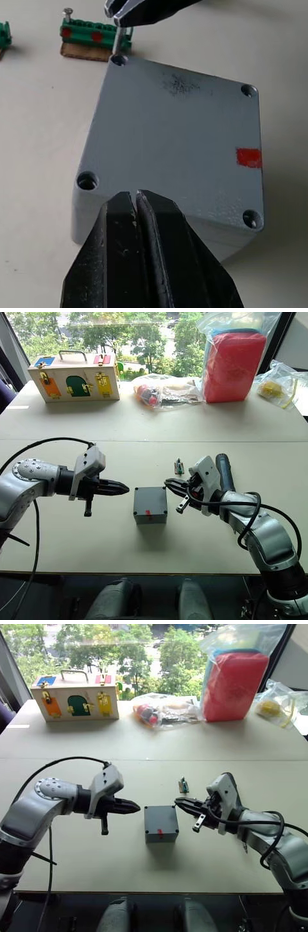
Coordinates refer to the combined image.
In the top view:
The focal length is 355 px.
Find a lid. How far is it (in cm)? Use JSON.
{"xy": [181, 139], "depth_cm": 14.6}
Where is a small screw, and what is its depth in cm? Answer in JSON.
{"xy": [118, 41], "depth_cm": 20.3}
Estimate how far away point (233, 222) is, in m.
0.130
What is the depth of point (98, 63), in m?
0.243
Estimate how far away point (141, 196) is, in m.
0.089
